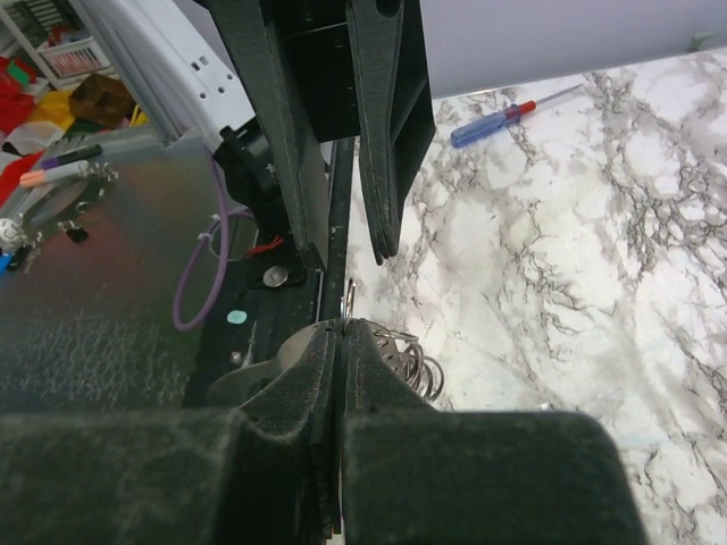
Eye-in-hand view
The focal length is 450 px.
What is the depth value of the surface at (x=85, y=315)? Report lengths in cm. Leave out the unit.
54.2
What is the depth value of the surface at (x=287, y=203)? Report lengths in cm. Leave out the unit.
15.0
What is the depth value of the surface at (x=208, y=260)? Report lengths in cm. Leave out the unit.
55.1
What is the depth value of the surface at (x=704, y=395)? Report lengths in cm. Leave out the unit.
33.6
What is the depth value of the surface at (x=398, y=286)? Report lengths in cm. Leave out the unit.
46.5
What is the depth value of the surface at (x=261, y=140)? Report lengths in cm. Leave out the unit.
44.1
